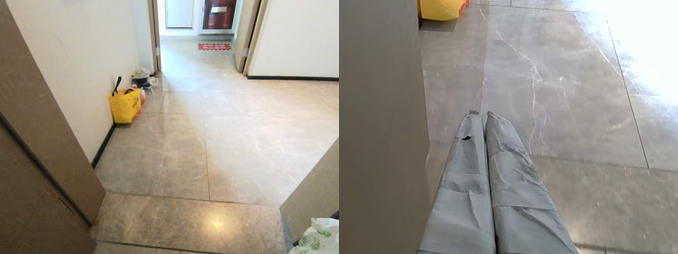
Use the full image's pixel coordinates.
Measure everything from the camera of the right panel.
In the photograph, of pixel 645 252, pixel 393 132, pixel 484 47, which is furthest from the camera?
pixel 484 47

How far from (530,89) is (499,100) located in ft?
0.410

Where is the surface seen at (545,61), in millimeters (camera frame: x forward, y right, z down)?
(1264, 129, -243)

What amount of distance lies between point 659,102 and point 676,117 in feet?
0.243

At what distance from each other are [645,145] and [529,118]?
0.344m

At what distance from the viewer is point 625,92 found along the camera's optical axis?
1199 millimetres

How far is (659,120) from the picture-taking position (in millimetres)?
1122

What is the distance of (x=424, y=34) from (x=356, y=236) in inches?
45.99

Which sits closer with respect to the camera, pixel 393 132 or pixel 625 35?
pixel 393 132

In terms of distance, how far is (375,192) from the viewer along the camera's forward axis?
1.082 ft

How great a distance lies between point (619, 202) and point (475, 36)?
0.829 meters

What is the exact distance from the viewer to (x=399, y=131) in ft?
1.410

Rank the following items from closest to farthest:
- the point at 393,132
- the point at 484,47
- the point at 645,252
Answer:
the point at 393,132 < the point at 645,252 < the point at 484,47

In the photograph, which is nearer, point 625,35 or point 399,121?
point 399,121

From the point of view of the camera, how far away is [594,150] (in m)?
1.002

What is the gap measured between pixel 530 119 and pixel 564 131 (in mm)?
107

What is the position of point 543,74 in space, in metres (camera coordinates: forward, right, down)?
(1.213, 0.117, -0.189)

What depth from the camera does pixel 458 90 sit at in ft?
3.626

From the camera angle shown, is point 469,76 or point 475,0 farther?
point 475,0

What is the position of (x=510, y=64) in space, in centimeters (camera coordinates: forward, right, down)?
(122.8, -0.2, -23.0)

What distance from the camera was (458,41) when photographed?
129.8 centimetres

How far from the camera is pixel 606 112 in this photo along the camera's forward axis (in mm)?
1117

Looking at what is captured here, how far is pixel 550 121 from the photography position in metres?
1.059
